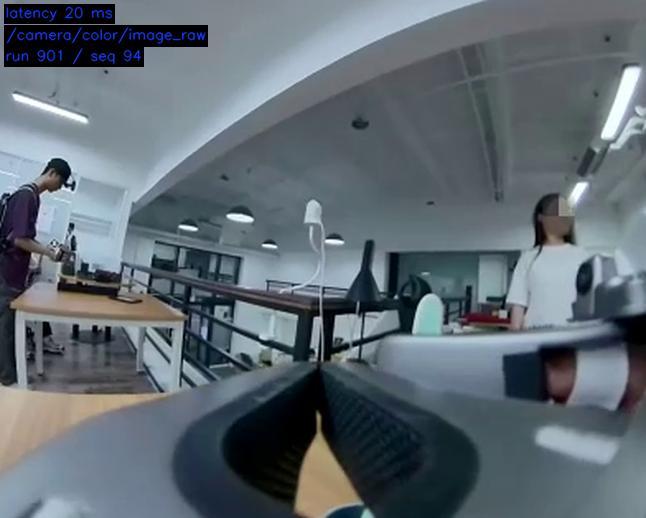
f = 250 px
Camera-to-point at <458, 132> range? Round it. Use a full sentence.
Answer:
The camera is separated from the point at <458, 132> by 10 ft.
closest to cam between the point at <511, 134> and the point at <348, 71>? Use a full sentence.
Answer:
In the depth comparison of the point at <511, 134> and the point at <348, 71>, the closer one is the point at <348, 71>.
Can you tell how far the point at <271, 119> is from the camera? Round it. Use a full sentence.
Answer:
The depth at the point at <271, 119> is 5 ft.
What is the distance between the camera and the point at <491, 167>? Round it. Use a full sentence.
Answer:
The camera's distance to the point at <491, 167> comes out to 12 ft.
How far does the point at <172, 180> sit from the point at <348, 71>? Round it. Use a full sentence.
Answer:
Taking depth into account, the point at <348, 71> and the point at <172, 180> are 8 ft apart.
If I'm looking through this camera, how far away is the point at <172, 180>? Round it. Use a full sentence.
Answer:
In this image, the depth of the point at <172, 180> is roughly 9 ft.
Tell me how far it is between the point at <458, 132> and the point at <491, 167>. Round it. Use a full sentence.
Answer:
The 3D distance between the point at <458, 132> and the point at <491, 167> comes to 4 ft.
